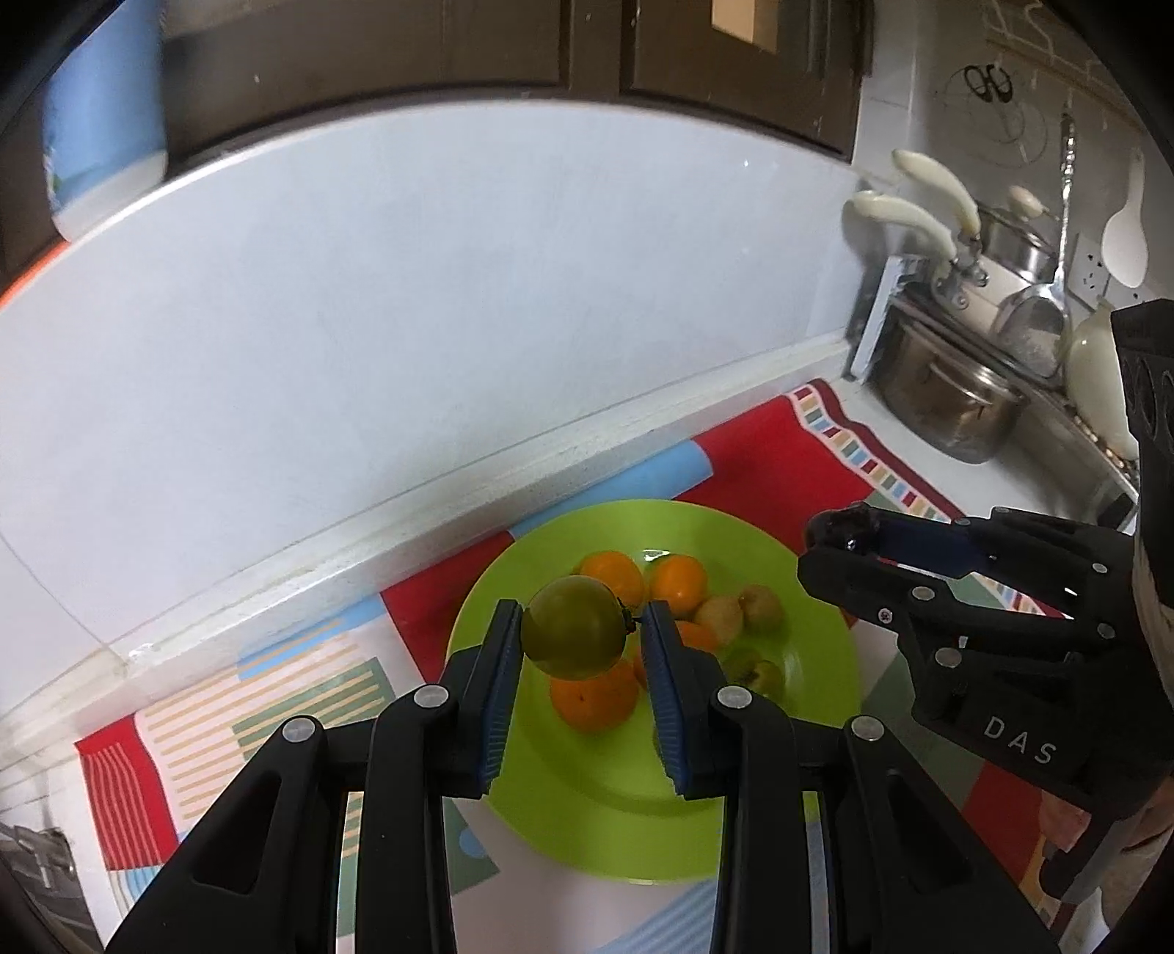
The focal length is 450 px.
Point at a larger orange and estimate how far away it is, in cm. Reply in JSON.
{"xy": [679, 581], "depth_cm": 23.1}
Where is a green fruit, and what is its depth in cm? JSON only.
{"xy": [572, 627], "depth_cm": 10.5}
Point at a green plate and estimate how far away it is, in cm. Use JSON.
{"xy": [596, 803], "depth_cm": 16.8}
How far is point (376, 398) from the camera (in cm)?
18.5
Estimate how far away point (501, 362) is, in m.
0.215
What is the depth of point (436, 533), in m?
0.240
